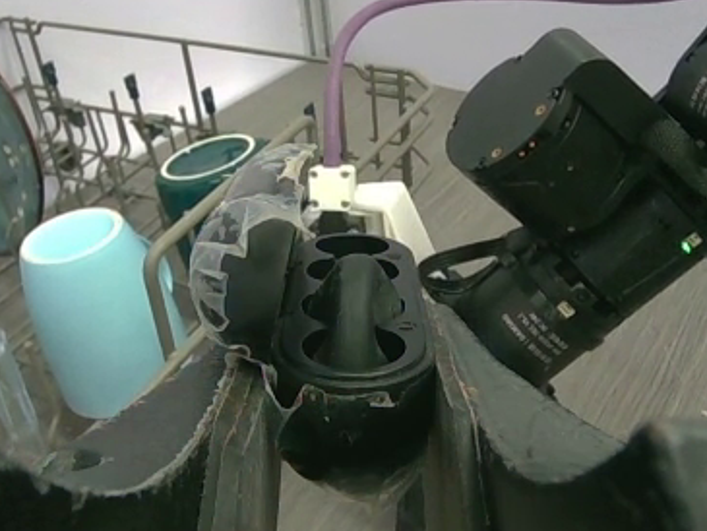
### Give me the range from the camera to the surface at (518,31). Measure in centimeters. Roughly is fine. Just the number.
83

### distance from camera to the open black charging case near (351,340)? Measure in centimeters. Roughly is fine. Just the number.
11

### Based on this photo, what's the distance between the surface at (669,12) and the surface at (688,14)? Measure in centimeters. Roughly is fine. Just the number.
2

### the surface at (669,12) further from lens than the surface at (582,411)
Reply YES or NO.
YES

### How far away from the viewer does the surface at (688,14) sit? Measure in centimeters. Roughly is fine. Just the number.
70

